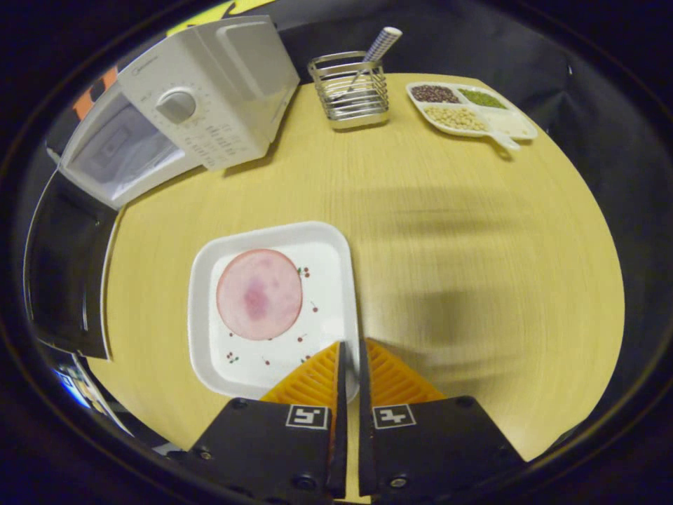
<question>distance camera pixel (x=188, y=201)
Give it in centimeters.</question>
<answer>25.3 centimeters</answer>
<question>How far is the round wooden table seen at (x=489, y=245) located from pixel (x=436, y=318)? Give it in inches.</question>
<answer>3.1 inches</answer>
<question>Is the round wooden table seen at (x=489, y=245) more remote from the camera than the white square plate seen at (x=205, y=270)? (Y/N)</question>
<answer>N</answer>
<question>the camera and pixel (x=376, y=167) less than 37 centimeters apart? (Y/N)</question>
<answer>Y</answer>
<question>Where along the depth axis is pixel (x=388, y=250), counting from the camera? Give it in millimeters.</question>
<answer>165 millimeters</answer>
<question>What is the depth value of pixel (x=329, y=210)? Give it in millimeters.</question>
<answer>192 millimeters</answer>
